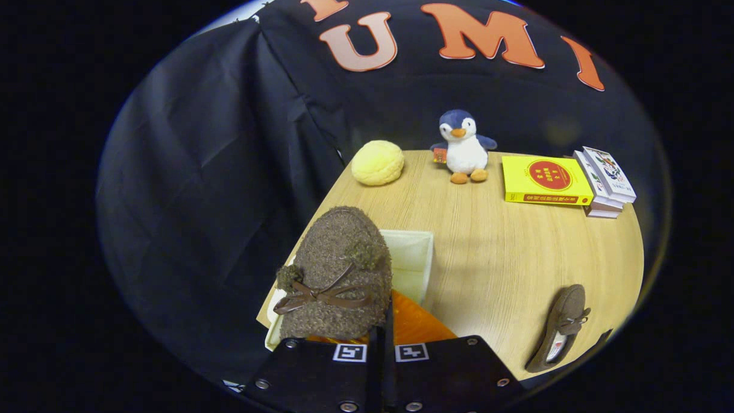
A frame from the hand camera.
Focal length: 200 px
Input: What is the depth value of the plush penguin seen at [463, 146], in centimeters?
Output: 45.4 cm
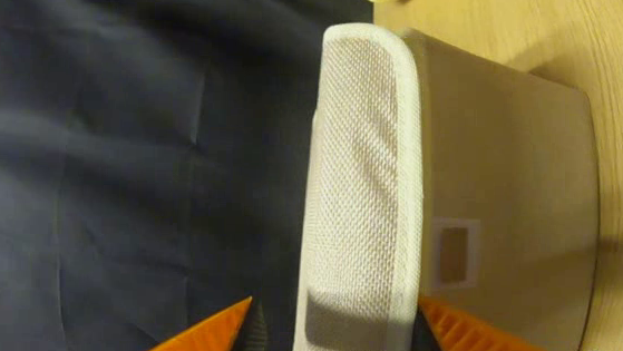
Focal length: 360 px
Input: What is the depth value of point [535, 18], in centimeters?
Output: 27.3 cm
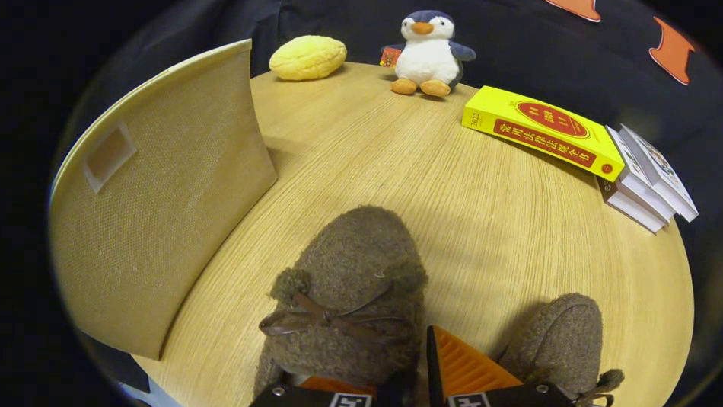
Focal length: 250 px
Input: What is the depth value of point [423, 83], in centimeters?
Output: 38.8 cm
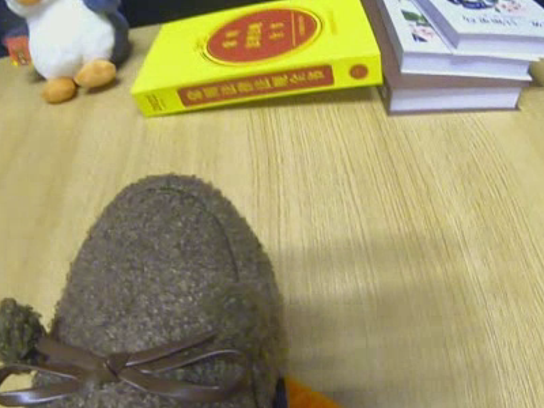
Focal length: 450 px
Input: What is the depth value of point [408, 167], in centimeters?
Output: 37.8 cm
